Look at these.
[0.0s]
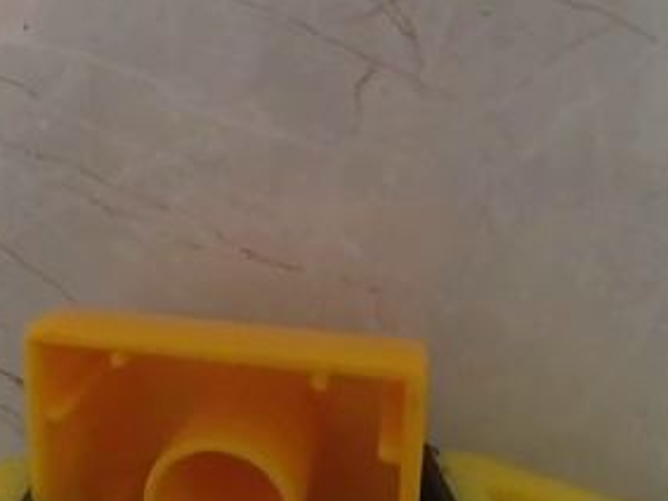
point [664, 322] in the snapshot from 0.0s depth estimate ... 89 mm
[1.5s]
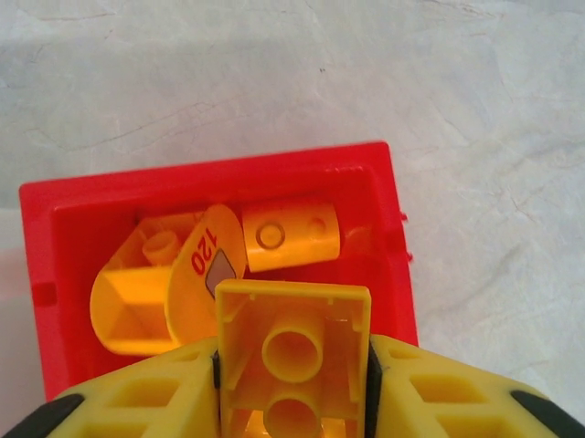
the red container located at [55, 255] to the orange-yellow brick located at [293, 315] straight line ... 80 mm
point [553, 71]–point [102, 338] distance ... 276 mm
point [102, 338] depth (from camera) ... 116 mm
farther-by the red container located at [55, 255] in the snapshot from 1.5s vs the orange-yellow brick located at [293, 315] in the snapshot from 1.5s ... 33 mm
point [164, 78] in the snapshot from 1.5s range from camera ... 190 mm
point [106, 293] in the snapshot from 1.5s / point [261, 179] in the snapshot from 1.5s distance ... 64 mm
